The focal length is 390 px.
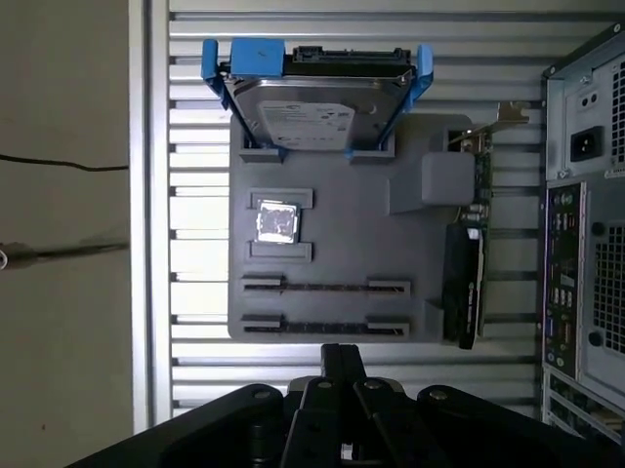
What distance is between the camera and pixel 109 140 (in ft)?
3.743

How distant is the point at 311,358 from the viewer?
1.168ft

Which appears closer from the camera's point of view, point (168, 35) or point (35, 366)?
point (168, 35)

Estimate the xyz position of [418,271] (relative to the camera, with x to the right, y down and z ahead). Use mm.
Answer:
(95, 30, 347)

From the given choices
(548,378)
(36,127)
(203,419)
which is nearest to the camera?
(203,419)

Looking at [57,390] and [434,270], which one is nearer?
[434,270]

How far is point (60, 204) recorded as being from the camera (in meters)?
1.150

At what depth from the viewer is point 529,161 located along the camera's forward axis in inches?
13.86

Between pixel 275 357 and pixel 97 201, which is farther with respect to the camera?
pixel 97 201

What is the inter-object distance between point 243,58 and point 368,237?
198mm

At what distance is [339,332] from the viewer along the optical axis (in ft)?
1.109

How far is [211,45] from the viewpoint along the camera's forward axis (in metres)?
0.184

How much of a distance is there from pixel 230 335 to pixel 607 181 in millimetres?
322

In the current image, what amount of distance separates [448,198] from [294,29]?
0.773ft

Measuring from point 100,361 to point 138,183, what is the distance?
3.407ft

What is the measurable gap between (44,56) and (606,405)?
1.480 meters

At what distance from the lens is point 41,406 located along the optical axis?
117.4 centimetres

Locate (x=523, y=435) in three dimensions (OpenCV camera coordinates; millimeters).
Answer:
(49, 46, 89)

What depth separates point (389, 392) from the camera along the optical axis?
109 mm

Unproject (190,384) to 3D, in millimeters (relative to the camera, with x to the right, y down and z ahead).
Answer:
(-114, 137, 359)

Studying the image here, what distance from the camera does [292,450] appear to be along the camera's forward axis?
7.7 centimetres

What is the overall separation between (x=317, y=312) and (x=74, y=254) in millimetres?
418

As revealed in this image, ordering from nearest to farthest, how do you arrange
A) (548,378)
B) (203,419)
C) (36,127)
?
(203,419) < (548,378) < (36,127)
